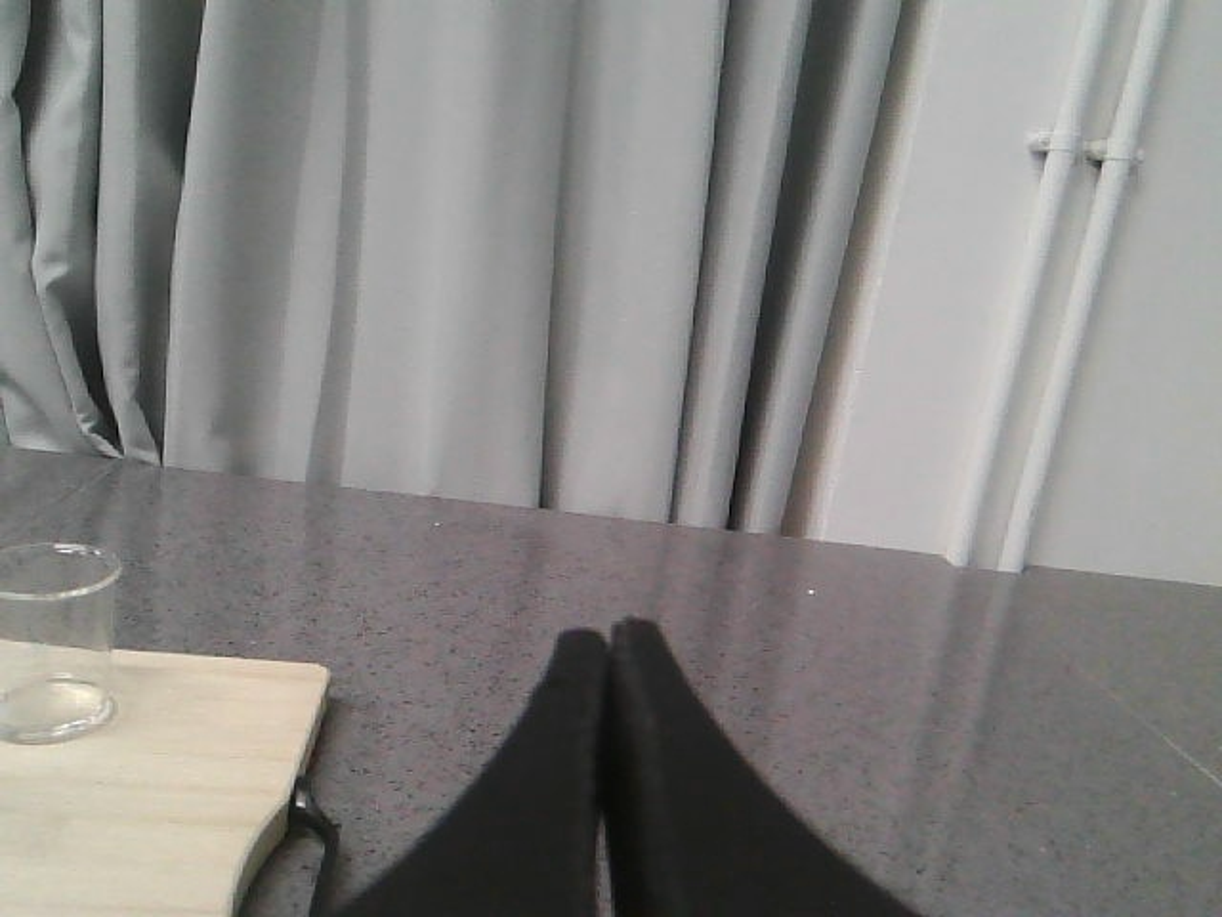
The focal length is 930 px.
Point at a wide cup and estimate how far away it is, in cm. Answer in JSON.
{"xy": [58, 587], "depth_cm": 35.2}
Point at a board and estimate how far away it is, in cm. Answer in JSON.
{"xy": [155, 812], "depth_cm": 32.4}
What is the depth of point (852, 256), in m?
0.769
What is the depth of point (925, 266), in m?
0.759
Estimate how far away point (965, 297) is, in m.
0.769
